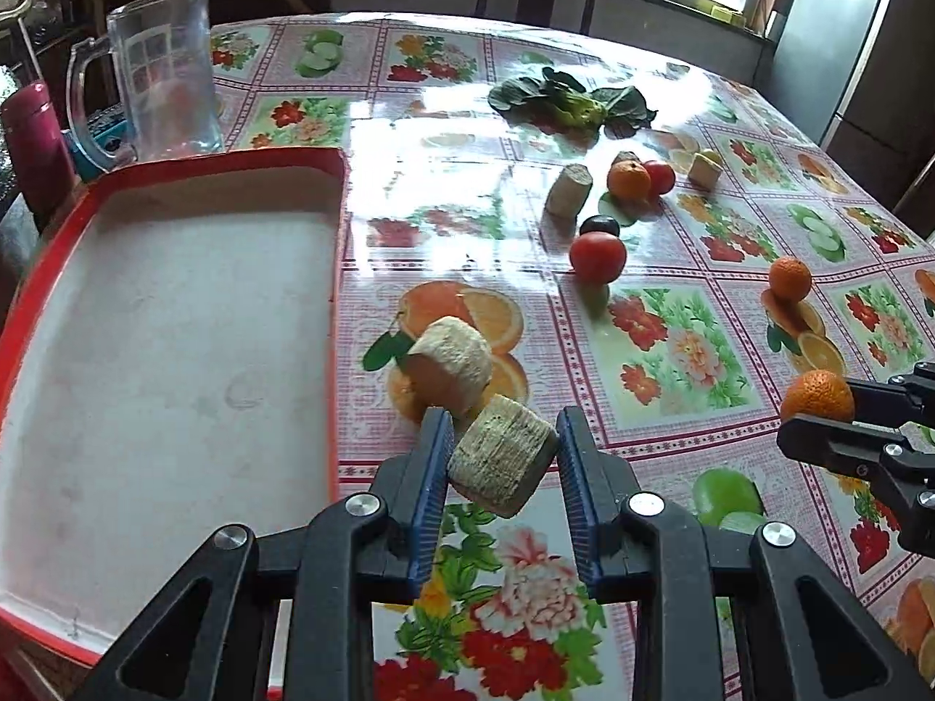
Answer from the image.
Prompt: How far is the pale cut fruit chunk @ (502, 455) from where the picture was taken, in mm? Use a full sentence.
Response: The pale cut fruit chunk @ (502, 455) lies at roughly 106 millimeters from the camera.

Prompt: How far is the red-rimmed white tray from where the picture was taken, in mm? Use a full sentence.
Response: The red-rimmed white tray lies at roughly 162 millimeters from the camera.

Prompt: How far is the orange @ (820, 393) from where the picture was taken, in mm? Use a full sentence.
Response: The orange @ (820, 393) lies at roughly 138 millimeters from the camera.

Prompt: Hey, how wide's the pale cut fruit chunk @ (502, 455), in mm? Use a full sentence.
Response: From the image, the width of the pale cut fruit chunk @ (502, 455) is estimated at 23 millimeters.

